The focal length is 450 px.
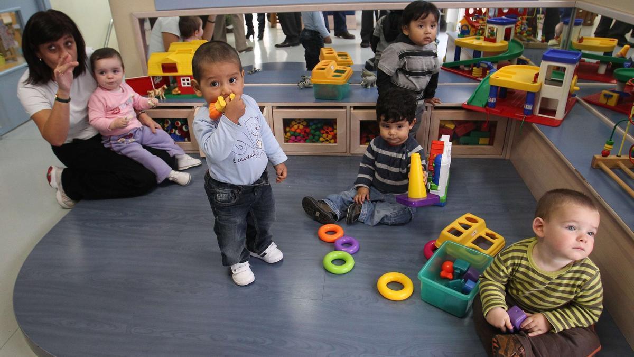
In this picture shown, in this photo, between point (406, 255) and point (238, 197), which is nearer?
point (238, 197)

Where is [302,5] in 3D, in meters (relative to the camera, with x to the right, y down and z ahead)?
(-0.08, -0.91, 2.38)

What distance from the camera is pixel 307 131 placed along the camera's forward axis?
8.11 ft

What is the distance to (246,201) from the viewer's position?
145 cm

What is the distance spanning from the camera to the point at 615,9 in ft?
6.91

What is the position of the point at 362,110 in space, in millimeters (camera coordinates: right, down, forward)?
(231, -349, 2303)

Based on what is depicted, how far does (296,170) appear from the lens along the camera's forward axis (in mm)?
2330

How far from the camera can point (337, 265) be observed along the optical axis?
164 centimetres

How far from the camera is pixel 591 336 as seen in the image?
120 centimetres

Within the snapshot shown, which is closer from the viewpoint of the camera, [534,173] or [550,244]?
[550,244]

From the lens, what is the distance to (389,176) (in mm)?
1906

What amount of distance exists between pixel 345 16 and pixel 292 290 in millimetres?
3480

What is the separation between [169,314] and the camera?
146 centimetres

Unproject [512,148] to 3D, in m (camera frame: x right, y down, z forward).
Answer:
(1.00, -0.15, 2.30)

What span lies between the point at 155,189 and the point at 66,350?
990 mm

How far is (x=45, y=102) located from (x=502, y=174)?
2081 millimetres

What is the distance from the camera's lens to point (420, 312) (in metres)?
1.42

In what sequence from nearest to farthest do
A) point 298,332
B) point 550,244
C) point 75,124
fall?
1. point 550,244
2. point 298,332
3. point 75,124

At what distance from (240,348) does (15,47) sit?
320cm

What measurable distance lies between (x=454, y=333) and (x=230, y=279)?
30.4 inches

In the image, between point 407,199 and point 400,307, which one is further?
point 407,199

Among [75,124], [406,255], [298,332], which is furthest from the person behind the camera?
[75,124]

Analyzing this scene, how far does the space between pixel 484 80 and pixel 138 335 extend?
189cm
